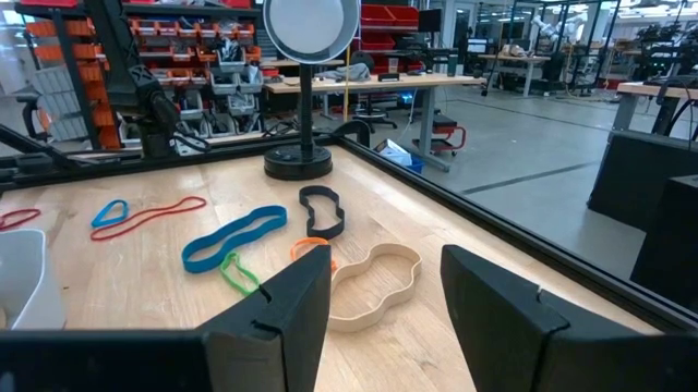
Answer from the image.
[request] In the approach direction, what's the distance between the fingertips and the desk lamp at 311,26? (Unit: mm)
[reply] 415 millimetres from the fingertips.
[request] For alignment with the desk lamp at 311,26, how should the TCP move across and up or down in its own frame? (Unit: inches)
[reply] Move the gripper 2.5 inches left and 4.0 inches up.
